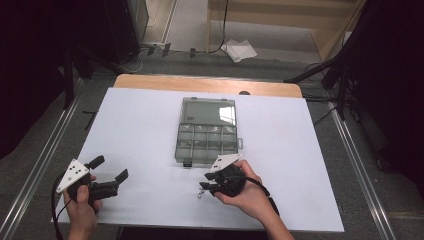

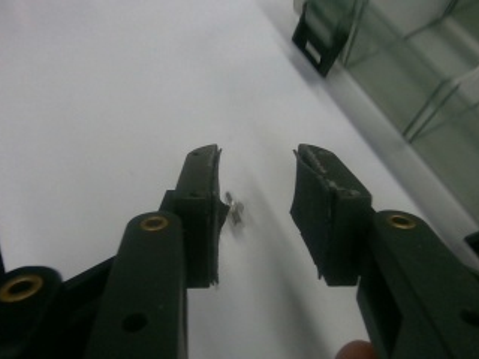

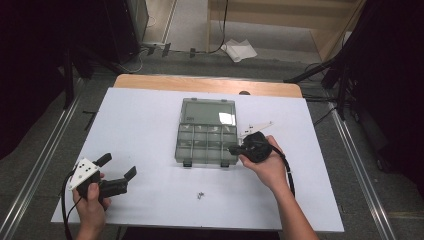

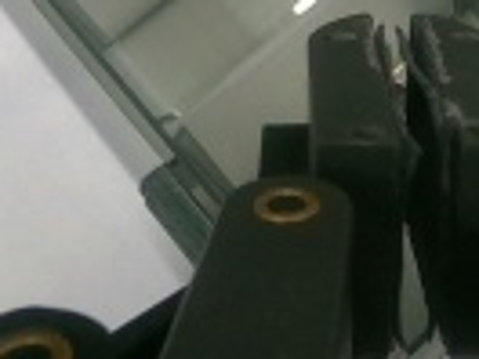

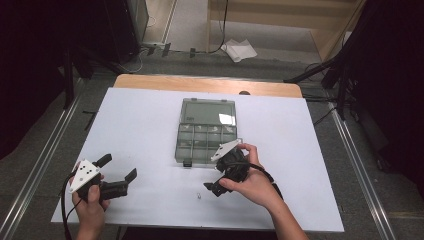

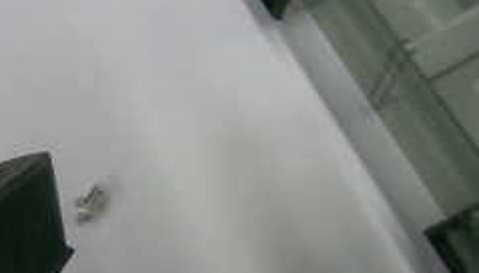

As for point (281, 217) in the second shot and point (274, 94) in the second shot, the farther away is point (274, 94) in the second shot.
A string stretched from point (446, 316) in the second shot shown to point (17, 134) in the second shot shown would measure 19.7 cm.
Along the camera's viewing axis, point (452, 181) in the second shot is 13.0 cm out.
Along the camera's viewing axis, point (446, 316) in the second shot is 5.1 cm out.
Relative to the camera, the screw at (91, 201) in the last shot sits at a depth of 14.9 cm.
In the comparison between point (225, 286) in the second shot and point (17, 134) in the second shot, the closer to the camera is point (225, 286) in the second shot.
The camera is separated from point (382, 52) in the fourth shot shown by 10.1 cm.
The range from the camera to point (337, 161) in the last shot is 15.3 cm.
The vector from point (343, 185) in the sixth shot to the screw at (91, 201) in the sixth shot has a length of 8.7 cm.
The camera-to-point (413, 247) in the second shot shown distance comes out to 6.5 cm.
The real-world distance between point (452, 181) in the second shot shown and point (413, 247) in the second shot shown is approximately 8.3 cm.
